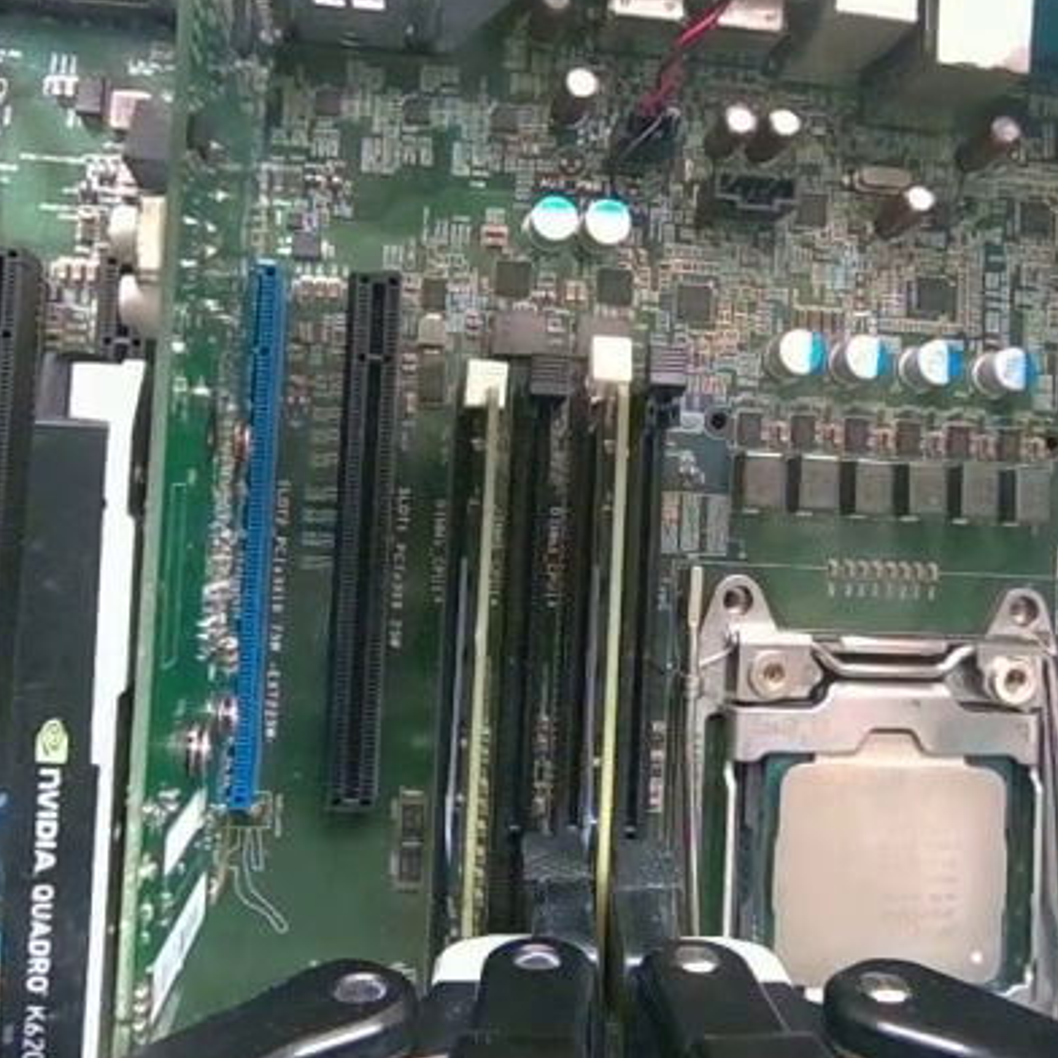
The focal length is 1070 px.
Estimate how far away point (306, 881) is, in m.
0.184
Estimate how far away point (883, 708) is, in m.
0.191
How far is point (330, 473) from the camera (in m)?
0.187
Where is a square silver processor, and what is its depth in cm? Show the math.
Pixel: (889, 859)
Edges: (773, 867), (1005, 867)
Size in the image = 1005 − 773 = 232 px
True size ≈ 4.3 cm
Distance from the camera = focal length × true size / size in the image = 1070 × 4.3 / 232 = 19.8 cm
